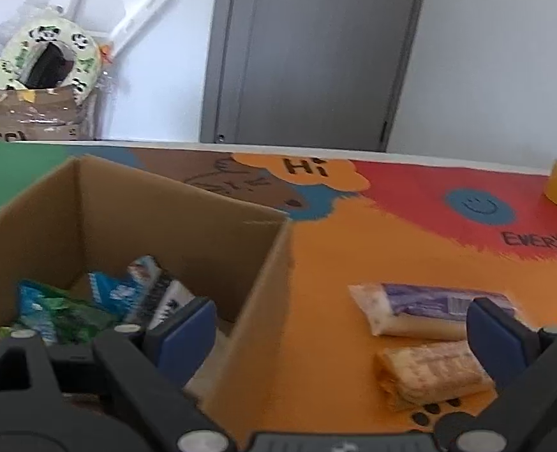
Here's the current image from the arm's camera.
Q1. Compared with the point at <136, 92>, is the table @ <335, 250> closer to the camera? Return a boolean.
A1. true

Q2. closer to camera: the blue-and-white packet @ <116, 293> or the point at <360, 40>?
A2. The blue-and-white packet @ <116, 293> is nearer.

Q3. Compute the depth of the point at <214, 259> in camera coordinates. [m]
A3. Estimated at 0.299 metres.

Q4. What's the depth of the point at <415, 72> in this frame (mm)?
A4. It's 1880 millimetres away.

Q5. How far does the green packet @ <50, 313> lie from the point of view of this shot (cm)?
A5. Close to 25.2 centimetres.

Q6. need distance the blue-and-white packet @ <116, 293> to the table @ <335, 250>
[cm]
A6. Estimated: 21.3 centimetres.

